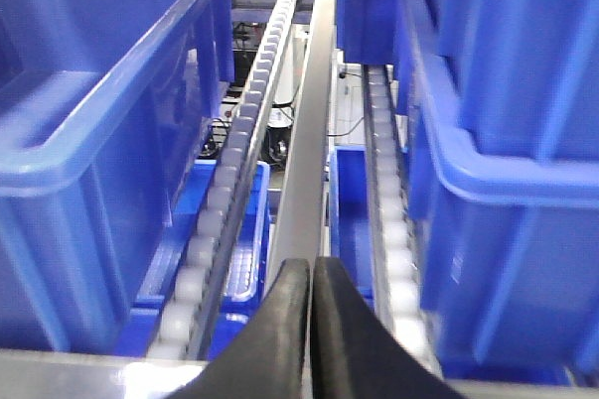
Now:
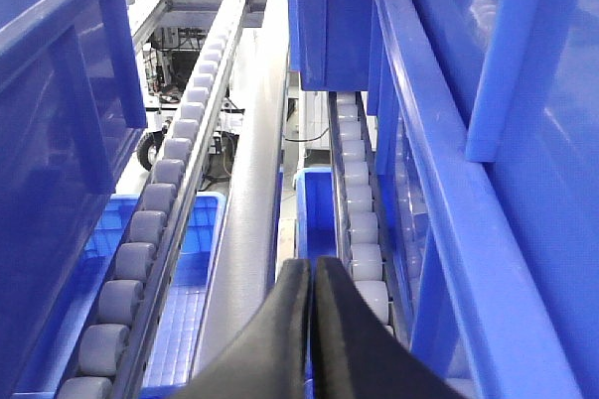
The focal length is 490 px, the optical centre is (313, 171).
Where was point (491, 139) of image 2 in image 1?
[450, 44]
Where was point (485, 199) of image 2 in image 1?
[444, 69]
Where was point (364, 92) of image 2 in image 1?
[390, 67]
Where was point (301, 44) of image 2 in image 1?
[345, 27]
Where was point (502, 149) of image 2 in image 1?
[455, 48]
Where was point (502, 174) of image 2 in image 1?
[454, 60]
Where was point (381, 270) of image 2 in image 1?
[397, 171]
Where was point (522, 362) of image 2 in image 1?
[446, 110]
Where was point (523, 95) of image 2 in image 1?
[462, 19]
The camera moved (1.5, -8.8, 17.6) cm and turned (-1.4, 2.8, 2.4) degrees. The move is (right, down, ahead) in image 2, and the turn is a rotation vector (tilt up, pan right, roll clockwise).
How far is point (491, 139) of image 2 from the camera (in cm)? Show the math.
Match in image 1: (450, 44)
Lens distortion: small
With the camera's turn undone = (450, 44) rotated by (1.4, -2.8, -2.4) degrees = (420, 28)
Shift in y = 28 − 139 = -111 px
Pixels from centre = 28 − 171 = -143 px
Depth = (focal length × move down − pixels from centre × move ahead) / shift = (490 × (-8.8) − (-143) × 17.6) / (-111) = (-4312 − (-2516.8)) / (-111) = -1795.2 / (-111) = 16.2 cm
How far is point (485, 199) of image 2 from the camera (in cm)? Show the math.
Match in image 1: (444, 69)
Lens distortion: small
With the camera's turn undone = (444, 69) rotated by (1.4, -2.8, -2.4) degrees = (415, 53)
Shift in y = 53 − 199 = -146 px
Pixels from centre = 53 − 171 = -118 px
Depth = (focal length × move down − pixels from centre × move ahead) / shift = (490 × (-8.8) − (-118) × 17.6) / (-146) = (-4312 − (-2076.8)) / (-146) = -2235.2 / (-146) = 15.3 cm
